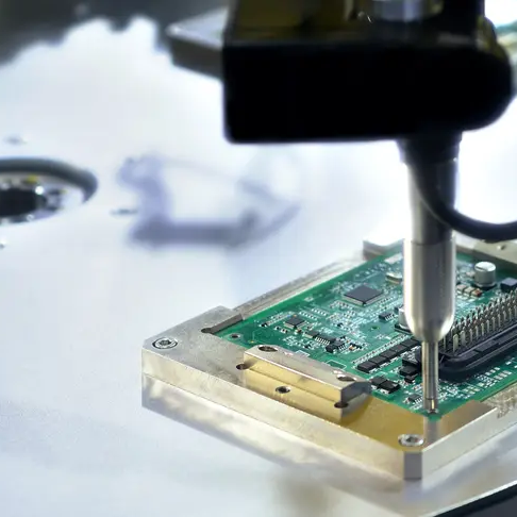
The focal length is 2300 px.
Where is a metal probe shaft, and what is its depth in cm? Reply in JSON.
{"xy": [431, 266], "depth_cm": 64.2}
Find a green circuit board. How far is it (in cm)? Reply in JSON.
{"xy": [383, 331], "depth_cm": 74.3}
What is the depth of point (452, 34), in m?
0.571
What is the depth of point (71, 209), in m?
0.874
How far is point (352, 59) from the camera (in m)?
0.559
